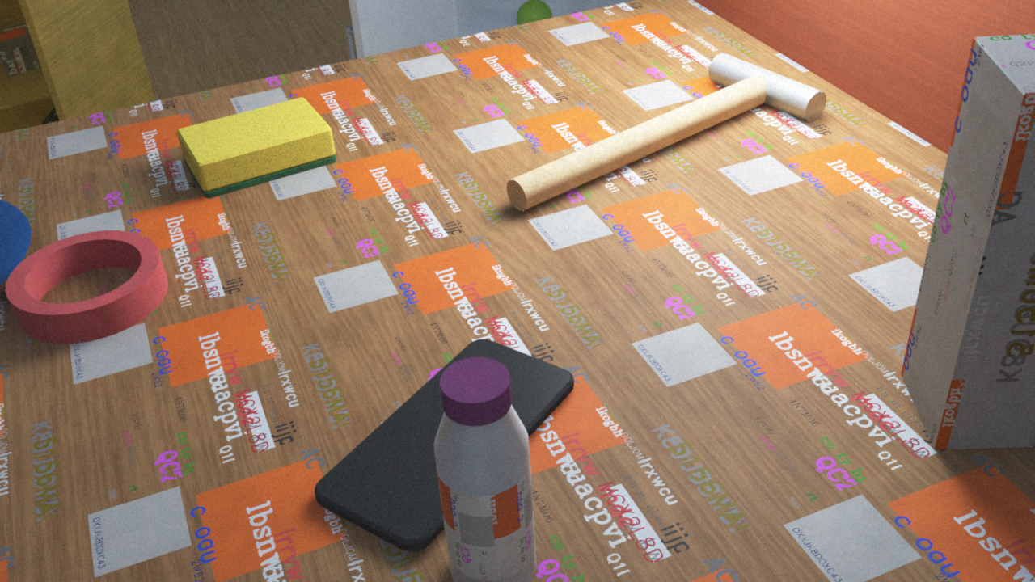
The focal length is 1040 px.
| the hammer at column 670, row 128 camera range (cm) | 83.4 |
| the hammer at column 670, row 128 to the bottle at column 484, row 475 dist (cm) | 46.1 |
| the sponge at column 256, row 146 camera depth (cm) | 82.0 |
